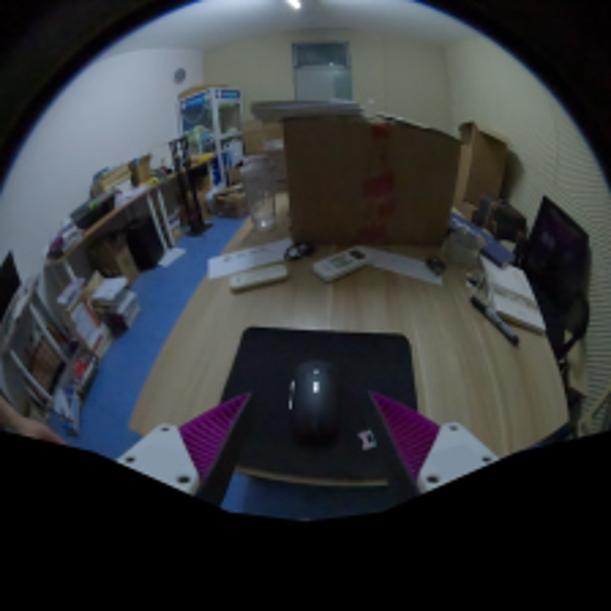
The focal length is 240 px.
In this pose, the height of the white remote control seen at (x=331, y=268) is 2cm.
